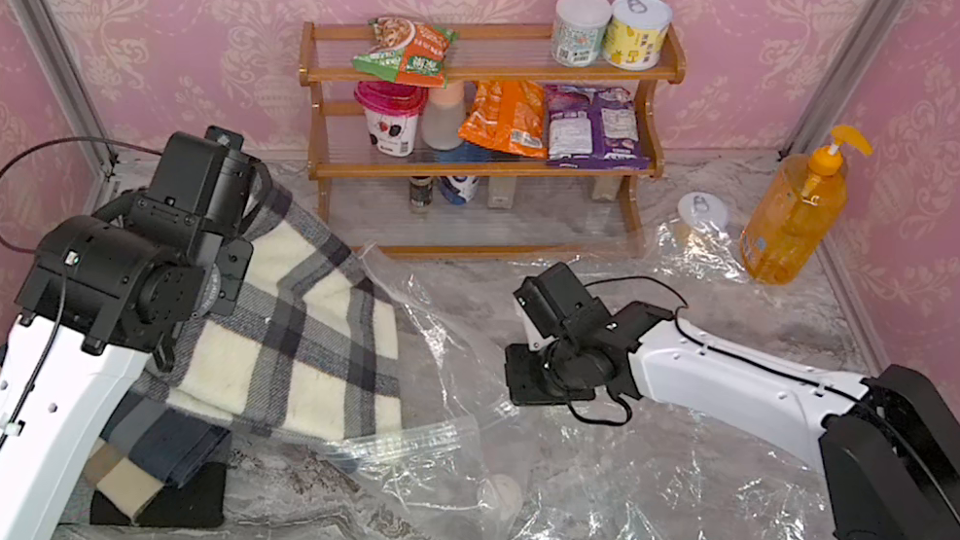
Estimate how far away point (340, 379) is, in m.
0.795
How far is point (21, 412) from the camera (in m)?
0.395
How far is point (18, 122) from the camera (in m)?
1.016
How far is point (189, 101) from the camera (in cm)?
118.0
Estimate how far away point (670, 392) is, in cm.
60.7
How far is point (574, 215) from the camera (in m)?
1.174
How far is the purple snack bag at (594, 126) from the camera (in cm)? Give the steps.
Edge pixels: (549, 126), (639, 126)
Physical size: about 12.7 cm
Size in the image = 639 - 549 = 90 px
Focal length: about 720 px
Depth = focal length * physical size / size in the image = 720 * 12.7 / 90 = 101.6 cm
